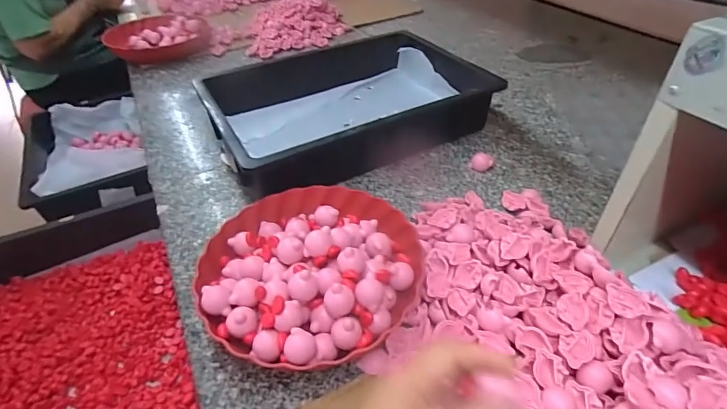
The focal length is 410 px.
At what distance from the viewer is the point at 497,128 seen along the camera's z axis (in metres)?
0.72

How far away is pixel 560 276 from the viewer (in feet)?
1.39

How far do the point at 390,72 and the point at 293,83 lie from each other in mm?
220

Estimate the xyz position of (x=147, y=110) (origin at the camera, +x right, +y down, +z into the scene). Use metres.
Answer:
(-0.421, -0.185, 0.805)

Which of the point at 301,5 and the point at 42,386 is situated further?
the point at 301,5

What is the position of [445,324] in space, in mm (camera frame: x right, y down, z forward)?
(82, 119, 414)

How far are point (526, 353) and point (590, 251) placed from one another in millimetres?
125

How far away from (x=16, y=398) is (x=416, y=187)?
2.159 ft

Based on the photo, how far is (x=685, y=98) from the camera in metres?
0.32

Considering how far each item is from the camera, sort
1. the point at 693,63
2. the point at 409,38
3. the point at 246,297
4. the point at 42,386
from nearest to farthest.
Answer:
the point at 693,63 < the point at 246,297 < the point at 42,386 < the point at 409,38

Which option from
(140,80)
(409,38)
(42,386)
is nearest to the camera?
(42,386)

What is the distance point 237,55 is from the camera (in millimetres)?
974

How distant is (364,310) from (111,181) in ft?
2.50

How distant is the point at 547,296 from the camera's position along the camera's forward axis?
0.43 metres

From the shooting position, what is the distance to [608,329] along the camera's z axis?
37.6cm

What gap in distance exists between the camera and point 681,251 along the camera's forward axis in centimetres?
47.7

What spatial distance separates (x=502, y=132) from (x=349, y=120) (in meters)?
0.27

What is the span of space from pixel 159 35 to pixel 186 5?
26.7cm

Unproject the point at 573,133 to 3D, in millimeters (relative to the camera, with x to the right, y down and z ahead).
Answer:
(357, -121, 695)

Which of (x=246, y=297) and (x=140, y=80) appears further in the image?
(x=140, y=80)

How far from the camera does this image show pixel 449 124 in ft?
2.21

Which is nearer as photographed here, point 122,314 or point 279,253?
point 279,253

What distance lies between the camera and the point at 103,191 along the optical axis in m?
0.89
